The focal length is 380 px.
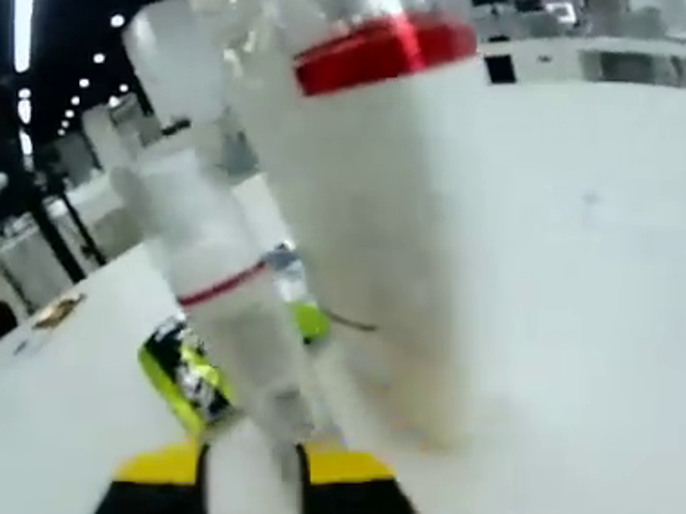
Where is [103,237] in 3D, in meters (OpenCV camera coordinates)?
(-1.171, -0.113, 1.603)

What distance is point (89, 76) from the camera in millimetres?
3924

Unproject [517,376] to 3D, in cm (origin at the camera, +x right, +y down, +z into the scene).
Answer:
(7.3, 4.6, 13.8)

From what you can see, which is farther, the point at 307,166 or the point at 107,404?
the point at 107,404

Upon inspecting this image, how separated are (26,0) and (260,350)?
3.57 m

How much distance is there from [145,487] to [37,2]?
417.8cm

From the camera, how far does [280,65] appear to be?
0.304ft

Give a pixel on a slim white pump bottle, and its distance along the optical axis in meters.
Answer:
[217,289], 0.092 meters

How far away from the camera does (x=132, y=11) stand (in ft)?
11.42

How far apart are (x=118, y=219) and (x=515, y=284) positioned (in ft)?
6.19

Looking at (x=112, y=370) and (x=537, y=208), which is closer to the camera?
(x=112, y=370)

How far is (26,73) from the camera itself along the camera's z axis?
3.02m

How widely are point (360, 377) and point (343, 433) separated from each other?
2.7cm

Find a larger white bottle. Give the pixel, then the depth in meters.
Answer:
(389, 226), 0.085 meters

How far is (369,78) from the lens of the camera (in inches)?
2.67

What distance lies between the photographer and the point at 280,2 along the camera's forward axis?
81 millimetres

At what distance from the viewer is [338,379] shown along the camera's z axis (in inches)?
6.50

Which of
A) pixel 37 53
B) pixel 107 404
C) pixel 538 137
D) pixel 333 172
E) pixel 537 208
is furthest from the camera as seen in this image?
pixel 37 53

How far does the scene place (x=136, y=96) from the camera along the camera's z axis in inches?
170.40
